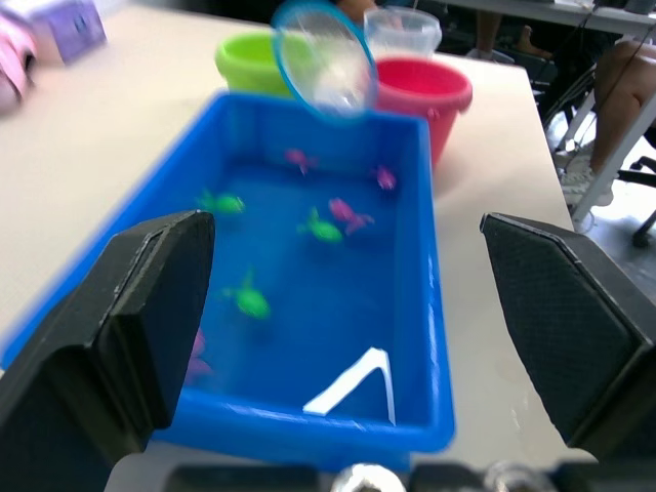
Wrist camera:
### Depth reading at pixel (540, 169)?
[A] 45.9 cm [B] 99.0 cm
A

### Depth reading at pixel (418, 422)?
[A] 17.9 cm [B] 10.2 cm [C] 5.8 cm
A

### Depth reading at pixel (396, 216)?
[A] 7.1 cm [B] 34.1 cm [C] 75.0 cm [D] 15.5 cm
B

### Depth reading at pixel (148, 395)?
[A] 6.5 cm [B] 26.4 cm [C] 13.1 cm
A

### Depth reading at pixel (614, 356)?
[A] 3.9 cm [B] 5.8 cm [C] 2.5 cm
B

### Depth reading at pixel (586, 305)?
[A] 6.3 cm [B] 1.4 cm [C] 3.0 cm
A

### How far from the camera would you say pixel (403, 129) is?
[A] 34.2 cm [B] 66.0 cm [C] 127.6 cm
A

